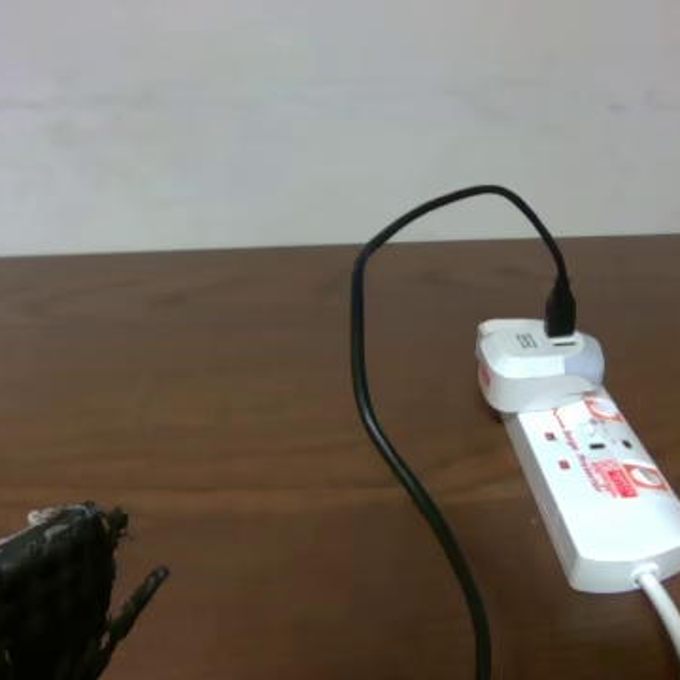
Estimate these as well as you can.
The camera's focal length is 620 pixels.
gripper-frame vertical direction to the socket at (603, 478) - Down.
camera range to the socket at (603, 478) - 31 cm.
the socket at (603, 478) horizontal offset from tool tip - 10 cm right.
